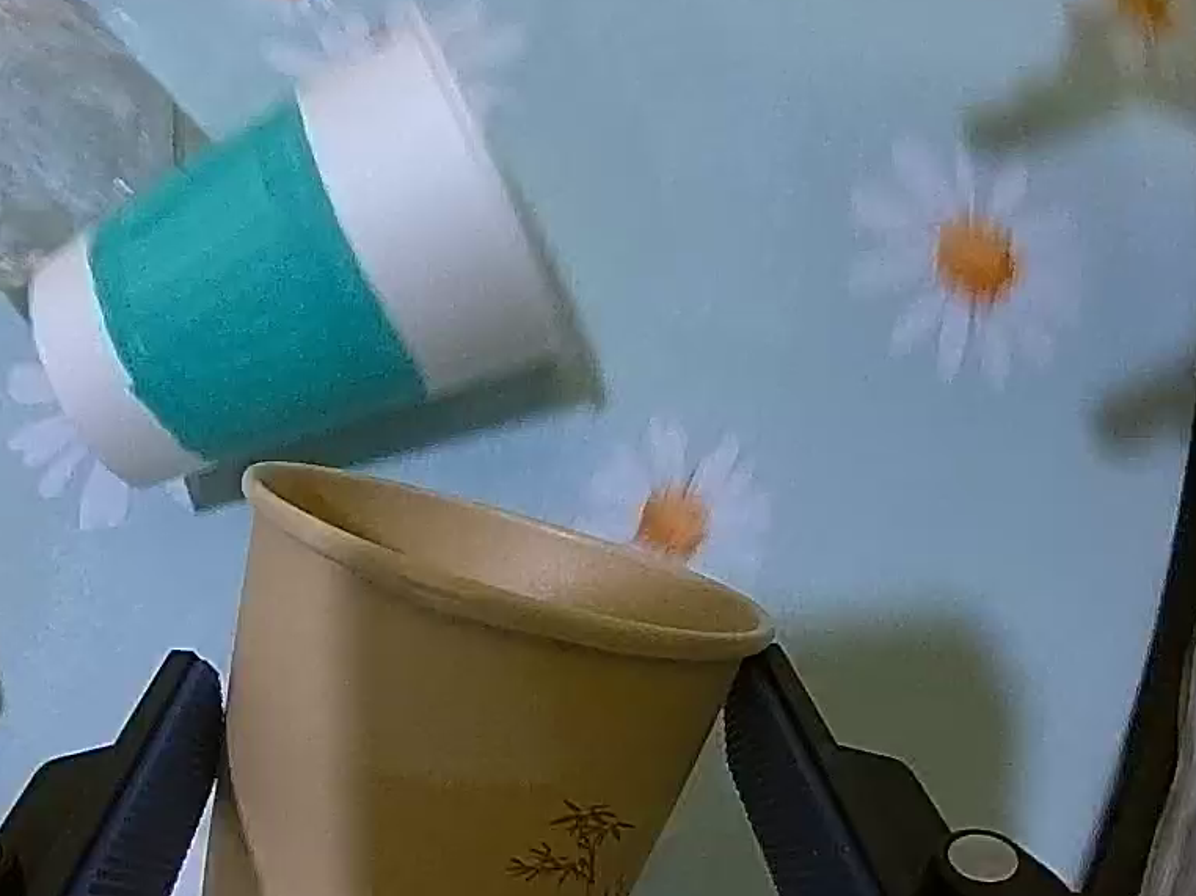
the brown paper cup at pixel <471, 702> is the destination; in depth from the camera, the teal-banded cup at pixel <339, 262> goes closer
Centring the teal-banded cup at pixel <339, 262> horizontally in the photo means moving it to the right.
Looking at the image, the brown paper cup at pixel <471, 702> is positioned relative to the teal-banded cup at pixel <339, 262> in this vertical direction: down.
